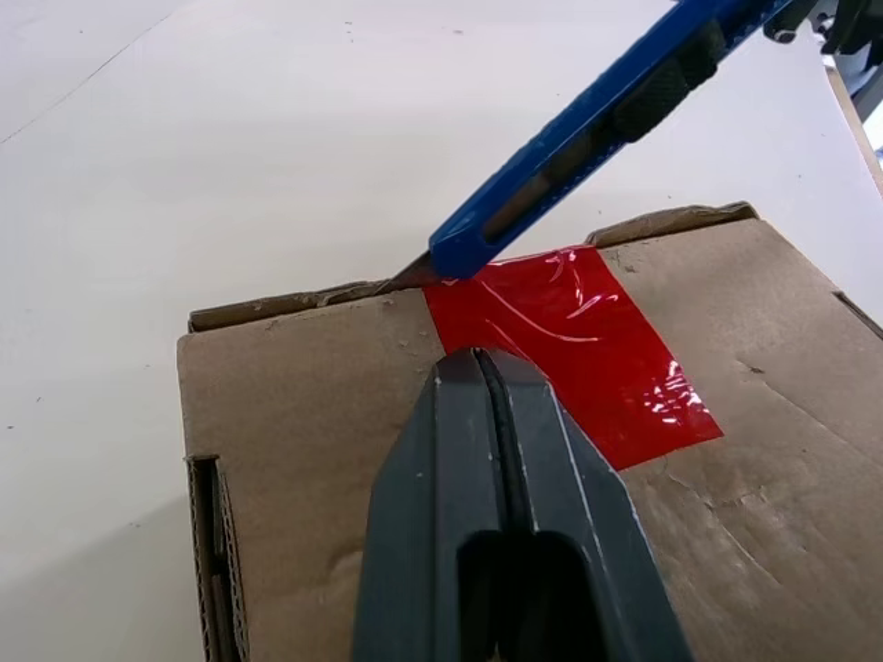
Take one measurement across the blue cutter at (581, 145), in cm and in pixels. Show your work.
Physical size ≈ 1.3 cm
Edges: (556, 117), (601, 166)
Size in pixels = √((601 - 556)² + (166 - 117)²) = 67 px
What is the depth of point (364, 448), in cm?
9.6
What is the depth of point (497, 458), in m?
0.063
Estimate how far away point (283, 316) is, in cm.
11.2
